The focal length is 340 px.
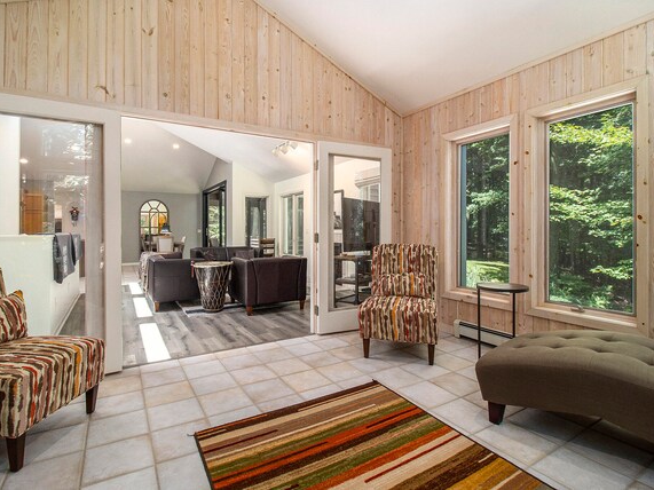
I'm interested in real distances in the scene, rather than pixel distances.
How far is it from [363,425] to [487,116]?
9.96 feet

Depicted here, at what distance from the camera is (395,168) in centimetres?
434

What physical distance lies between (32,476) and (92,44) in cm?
286

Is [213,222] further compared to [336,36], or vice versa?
[213,222]

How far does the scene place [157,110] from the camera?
2880mm

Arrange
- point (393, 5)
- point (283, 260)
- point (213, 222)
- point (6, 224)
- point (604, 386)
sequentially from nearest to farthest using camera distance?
point (604, 386), point (6, 224), point (393, 5), point (283, 260), point (213, 222)

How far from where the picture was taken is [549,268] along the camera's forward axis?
307 centimetres

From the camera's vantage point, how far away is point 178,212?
41.4ft

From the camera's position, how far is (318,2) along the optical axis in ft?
10.3

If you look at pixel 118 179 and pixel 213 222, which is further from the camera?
pixel 213 222

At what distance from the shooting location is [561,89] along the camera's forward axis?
9.27 feet

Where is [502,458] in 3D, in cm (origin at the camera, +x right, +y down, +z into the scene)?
(86, 105, 169)

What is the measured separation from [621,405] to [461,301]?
84.3 inches

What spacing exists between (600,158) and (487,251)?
1.25 metres

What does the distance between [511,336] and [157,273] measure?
15.1 feet

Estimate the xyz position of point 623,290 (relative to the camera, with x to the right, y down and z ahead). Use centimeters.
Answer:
(226, 35, 263)

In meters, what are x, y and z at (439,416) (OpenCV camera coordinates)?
(0.68, 1.04, 2.09)

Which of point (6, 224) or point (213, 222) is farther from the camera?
point (213, 222)

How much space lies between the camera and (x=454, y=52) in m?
3.19

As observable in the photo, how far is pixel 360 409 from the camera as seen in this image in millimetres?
2172

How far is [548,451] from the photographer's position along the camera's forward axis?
176 cm

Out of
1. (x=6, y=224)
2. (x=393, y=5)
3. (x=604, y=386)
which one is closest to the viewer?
(x=604, y=386)

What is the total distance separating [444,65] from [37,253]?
13.1ft
